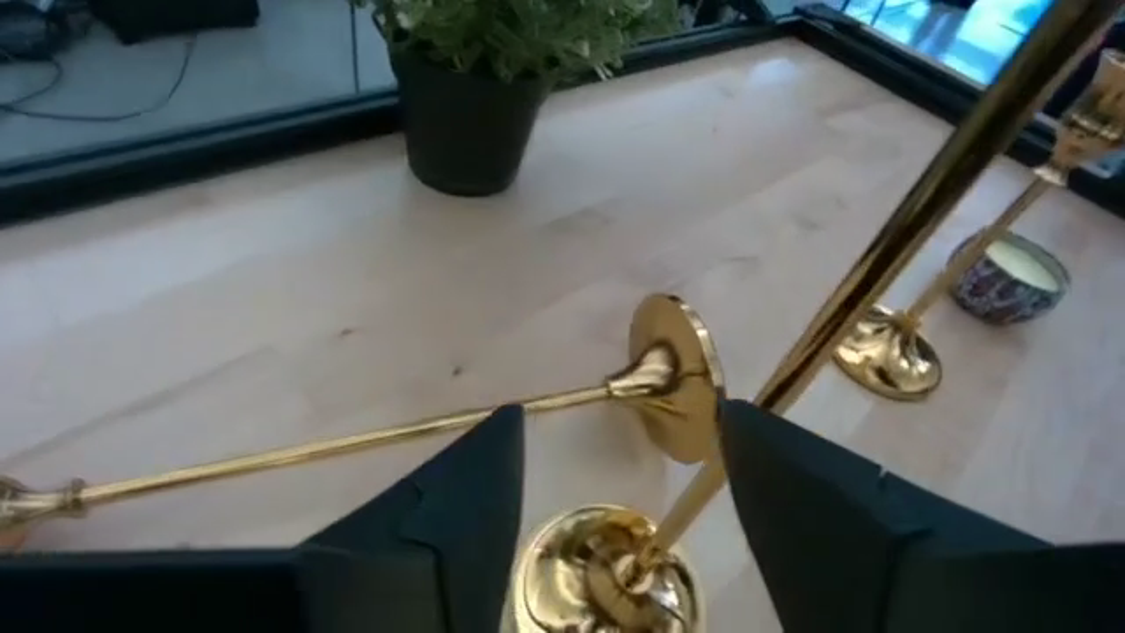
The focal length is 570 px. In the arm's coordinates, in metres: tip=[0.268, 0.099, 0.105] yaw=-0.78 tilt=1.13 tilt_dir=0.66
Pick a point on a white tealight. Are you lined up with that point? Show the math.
White tealight: at (1009, 255)
Going straight down, the gripper lands at: (509, 609)
Error right in the image ~ 0.295 m
Error up in the image ~ 0.214 m
Image right, in the arm's axes = (cos(yaw), sin(yaw)) = (cos(-0.78), sin(-0.78)) = (0.711, -0.703)
Image up, in the arm's axes = (-sin(yaw), cos(yaw)) = (0.703, 0.711)
Move = error right * image right + error up * image up = 0.295 * (0.711, -0.703) + 0.214 * (0.703, 0.711) = (0.360, -0.055) m
Goal = tip + move = (0.268, 0.099) + (0.360, -0.055) = (0.628, 0.044) m
Length of the move = sqrt(0.360**2 + (-0.055)**2) = 0.364 m
Lined up (within 0.02 m)? 0.364 >= 0.02, so no
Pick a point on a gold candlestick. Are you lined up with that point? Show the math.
Gold candlestick: at (888, 359)
Going straight down, the gripper lands at: (509, 609)
Error right in the image ~ 0.189 m
Error up in the image ~ 0.131 m
Image right, in the arm's axes = (cos(yaw), sin(yaw)) = (cos(-0.78), sin(-0.78)) = (0.711, -0.703)
Image up, in the arm's axes = (-sin(yaw), cos(yaw)) = (0.703, 0.711)
Move = error right * image right + error up * image up = 0.189 * (0.711, -0.703) + 0.131 * (0.703, 0.711) = (0.226, -0.040) m
Goal = tip + move = (0.268, 0.099) + (0.226, -0.040) = (0.494, 0.059) m
Length of the move = sqrt(0.226**2 + (-0.040)**2) = 0.230 m
Lined up (within 0.02 m)? 0.230 >= 0.02, so no
